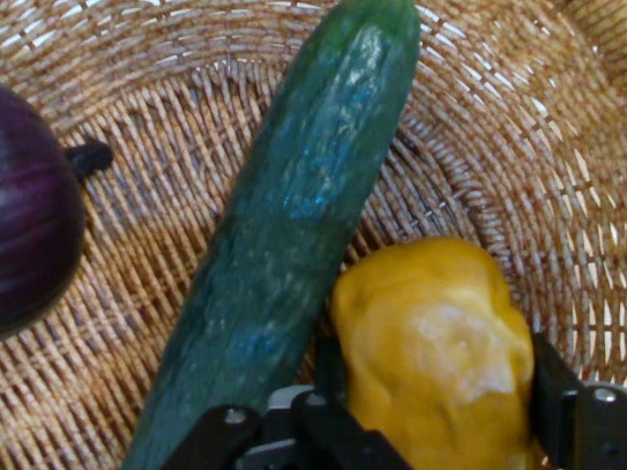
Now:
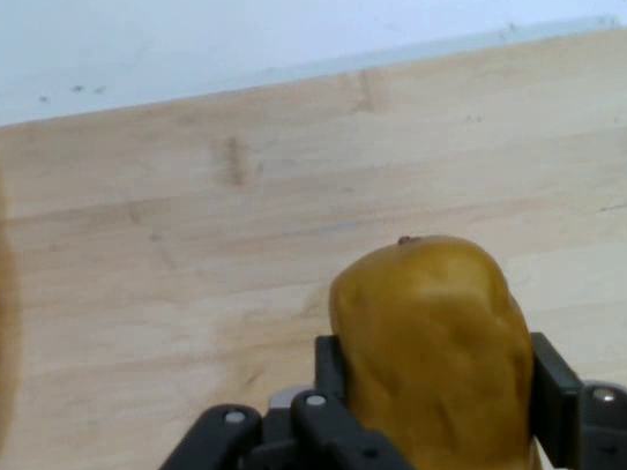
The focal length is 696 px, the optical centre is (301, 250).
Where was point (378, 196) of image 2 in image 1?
out of view
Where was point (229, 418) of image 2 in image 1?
on the gripper
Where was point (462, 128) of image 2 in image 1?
out of view
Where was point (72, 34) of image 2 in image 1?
out of view
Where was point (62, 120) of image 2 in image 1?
out of view
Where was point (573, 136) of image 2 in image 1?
out of view
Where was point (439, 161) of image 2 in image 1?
out of view
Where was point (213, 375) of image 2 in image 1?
out of view
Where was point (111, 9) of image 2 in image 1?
out of view
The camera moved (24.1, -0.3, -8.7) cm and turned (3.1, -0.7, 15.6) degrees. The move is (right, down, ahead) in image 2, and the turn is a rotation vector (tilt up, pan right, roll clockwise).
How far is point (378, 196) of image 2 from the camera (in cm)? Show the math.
In image 1: out of view, so can't triangulate
Depth by eye ≈ 31.3 cm
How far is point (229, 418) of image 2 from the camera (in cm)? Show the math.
In image 1: it moves with the camera, so can't triangulate
Depth by eye ≈ 13.2 cm
